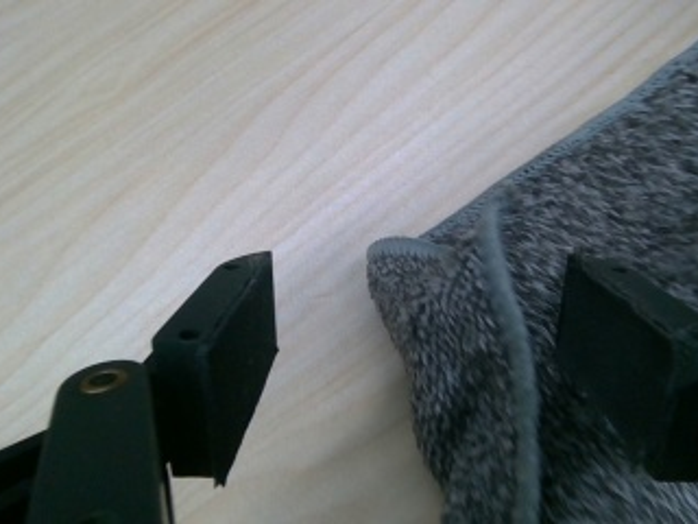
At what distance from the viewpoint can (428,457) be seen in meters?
0.120

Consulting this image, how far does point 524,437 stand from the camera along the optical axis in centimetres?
9.7

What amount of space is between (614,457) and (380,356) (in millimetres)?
69

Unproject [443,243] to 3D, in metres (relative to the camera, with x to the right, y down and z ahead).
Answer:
(0.030, -0.006, 0.146)

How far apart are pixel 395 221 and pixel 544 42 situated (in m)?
0.090

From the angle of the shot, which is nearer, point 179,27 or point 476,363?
point 476,363

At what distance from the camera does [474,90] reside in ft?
0.559

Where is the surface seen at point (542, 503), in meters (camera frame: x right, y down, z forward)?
(0.043, 0.053, 0.101)

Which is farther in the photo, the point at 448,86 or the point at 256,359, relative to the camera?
the point at 448,86

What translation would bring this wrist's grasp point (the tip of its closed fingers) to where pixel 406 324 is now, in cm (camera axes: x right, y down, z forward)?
(-0.1, 0.9, 1.1)

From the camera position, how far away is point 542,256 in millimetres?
135

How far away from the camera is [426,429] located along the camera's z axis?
0.372ft

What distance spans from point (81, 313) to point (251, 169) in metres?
0.078

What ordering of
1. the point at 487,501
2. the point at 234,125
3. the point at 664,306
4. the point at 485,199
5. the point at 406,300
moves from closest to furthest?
the point at 664,306 → the point at 487,501 → the point at 406,300 → the point at 485,199 → the point at 234,125

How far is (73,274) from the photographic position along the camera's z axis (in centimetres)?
17.5

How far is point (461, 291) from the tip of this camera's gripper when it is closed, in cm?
1.7

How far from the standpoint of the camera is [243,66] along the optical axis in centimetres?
19.1

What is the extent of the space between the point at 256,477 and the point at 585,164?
0.141 metres

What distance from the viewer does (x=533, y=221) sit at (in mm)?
142

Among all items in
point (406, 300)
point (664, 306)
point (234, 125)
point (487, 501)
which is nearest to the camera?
point (664, 306)

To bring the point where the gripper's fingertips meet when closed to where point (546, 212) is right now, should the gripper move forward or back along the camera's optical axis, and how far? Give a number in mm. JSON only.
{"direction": "forward", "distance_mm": 30}

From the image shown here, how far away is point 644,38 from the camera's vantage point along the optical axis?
0.165 m

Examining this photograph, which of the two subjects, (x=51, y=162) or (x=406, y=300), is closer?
(x=406, y=300)

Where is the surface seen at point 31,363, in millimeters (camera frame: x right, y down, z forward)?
(-108, 35, 167)

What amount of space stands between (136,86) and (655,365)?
203 mm

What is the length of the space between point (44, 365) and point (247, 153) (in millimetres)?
101

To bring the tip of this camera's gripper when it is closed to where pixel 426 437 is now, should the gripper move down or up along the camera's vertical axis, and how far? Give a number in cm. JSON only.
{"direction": "down", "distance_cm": 3.5}
